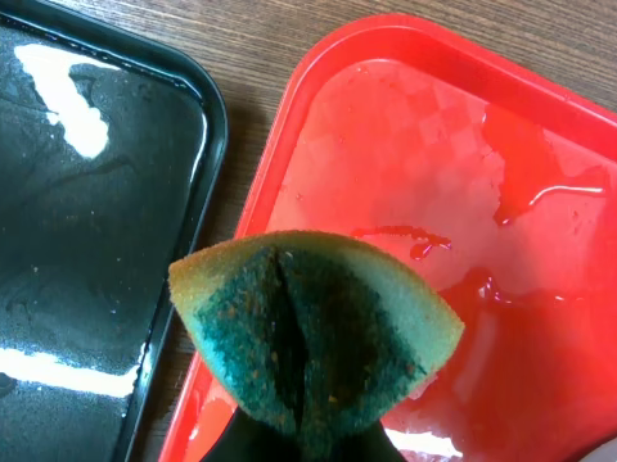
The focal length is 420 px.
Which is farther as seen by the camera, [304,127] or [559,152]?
[559,152]

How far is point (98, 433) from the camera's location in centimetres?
20.0

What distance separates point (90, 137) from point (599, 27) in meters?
0.237

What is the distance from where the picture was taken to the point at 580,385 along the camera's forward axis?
0.247m

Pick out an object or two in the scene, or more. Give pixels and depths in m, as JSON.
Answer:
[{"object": "black tray", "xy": [25, 193], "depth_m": 0.169}, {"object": "green sponge", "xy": [314, 321], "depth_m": 0.071}]

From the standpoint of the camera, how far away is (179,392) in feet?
0.666

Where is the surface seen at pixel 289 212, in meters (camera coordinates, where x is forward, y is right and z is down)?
(0.191, -0.008, -0.008)

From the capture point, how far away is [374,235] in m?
0.201

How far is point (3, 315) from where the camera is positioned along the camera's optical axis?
0.588ft

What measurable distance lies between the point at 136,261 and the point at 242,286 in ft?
0.421

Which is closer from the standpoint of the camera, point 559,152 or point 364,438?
point 364,438

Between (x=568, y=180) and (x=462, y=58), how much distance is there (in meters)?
0.091

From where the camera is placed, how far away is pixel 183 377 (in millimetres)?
201

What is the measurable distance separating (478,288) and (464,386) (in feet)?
0.194

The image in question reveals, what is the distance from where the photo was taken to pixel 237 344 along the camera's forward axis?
0.069m

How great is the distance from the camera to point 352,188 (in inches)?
7.62

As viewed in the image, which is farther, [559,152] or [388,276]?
[559,152]

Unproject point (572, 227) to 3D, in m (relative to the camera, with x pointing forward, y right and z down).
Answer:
(0.219, 0.140, -0.002)
